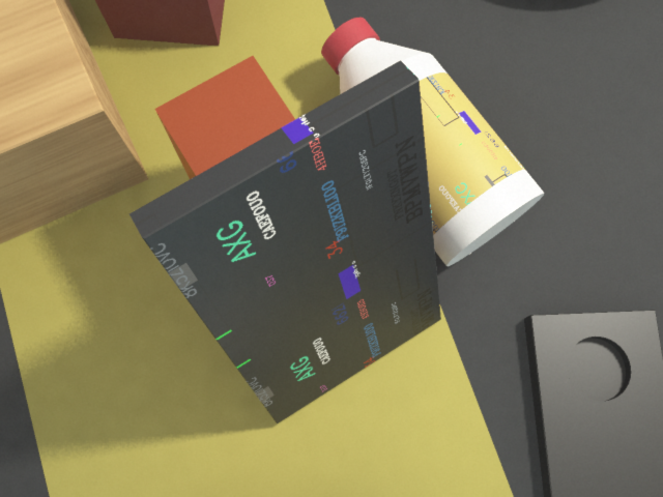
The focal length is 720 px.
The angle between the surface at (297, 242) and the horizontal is 69°.
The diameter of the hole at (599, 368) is 3 centimetres.
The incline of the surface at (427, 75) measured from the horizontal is 24°.
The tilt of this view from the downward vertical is 14°.
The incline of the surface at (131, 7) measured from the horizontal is 90°.
